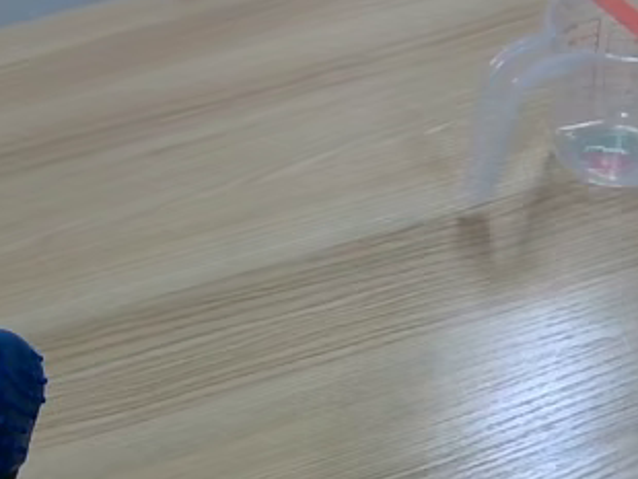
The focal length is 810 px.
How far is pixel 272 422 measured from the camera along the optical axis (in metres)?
0.356

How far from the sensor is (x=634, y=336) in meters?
0.370

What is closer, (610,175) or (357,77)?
(610,175)

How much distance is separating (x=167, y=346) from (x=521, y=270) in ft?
0.597

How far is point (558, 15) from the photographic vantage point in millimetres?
435

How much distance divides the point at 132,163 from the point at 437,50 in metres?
0.228

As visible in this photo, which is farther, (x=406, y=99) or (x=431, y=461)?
(x=406, y=99)

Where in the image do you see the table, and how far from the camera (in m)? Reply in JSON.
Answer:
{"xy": [151, 194], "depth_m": 0.497}

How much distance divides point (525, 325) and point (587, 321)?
0.093ft

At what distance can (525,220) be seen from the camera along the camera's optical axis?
439 millimetres

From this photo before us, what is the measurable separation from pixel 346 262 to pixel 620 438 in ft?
0.543

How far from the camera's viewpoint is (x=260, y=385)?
1.225ft

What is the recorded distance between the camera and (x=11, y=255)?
1.537ft

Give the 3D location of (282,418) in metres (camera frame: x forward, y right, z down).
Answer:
(0.357, -0.016, 0.081)

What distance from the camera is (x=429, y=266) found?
0.421 metres

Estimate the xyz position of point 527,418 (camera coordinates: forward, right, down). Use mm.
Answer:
(343, 90, 77)

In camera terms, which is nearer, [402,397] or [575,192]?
[402,397]

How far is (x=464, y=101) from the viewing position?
534mm
